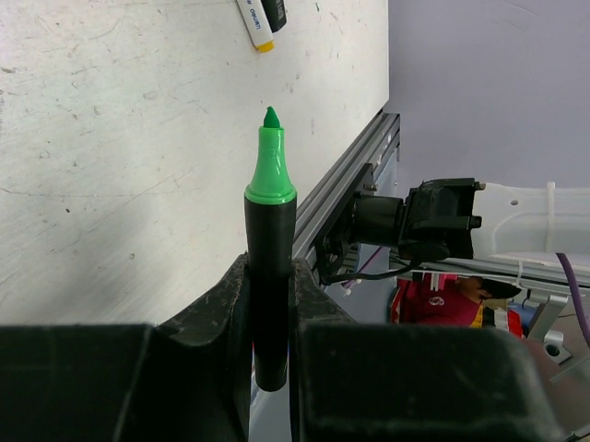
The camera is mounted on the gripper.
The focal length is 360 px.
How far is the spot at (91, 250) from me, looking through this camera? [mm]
152
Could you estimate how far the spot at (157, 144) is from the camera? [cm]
18
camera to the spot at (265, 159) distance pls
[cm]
10
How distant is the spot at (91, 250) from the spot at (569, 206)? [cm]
39
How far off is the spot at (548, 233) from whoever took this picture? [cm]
34
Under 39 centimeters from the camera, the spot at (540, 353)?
Nope
